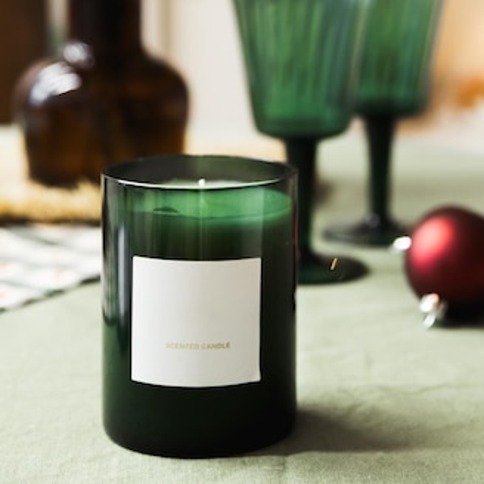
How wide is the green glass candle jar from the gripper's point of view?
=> Approximately 77 millimetres.
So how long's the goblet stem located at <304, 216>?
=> Approximately 79 millimetres.
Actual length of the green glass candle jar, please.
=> Approximately 122 millimetres.
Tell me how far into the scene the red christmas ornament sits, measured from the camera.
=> Approximately 888 millimetres.
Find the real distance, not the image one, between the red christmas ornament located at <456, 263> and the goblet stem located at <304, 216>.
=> Approximately 108 millimetres.
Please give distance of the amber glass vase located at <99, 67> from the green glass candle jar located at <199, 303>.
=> Approximately 402 millimetres.
